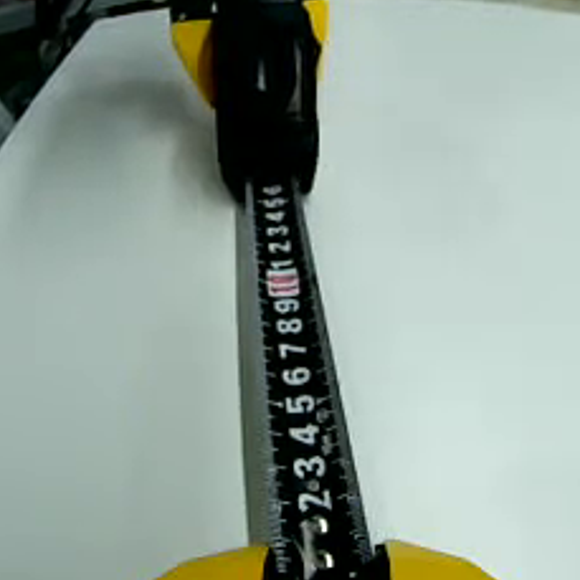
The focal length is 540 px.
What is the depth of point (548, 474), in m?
0.149
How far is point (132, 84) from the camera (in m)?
0.339
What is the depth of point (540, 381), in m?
0.175
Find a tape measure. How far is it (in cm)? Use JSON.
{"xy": [322, 548], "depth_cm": 11.6}
